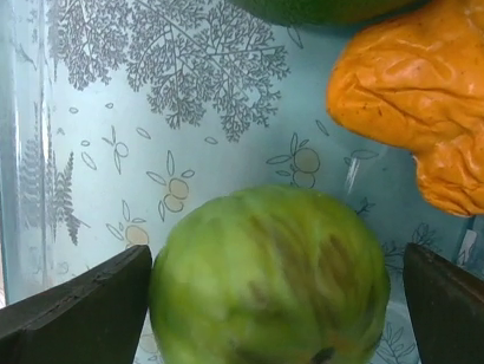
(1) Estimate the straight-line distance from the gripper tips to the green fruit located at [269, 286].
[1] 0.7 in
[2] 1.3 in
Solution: [2]
